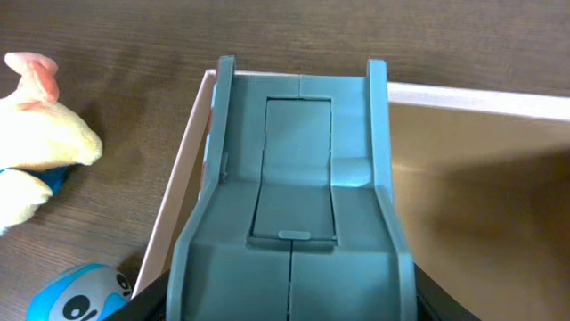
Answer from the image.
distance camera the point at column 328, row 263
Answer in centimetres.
6.6 centimetres
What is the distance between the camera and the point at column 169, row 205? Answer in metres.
0.130 metres
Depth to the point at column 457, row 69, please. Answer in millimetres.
220 millimetres
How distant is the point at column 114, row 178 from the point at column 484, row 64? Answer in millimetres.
320 millimetres
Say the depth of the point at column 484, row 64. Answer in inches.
8.5 inches
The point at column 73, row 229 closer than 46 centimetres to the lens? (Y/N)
Y
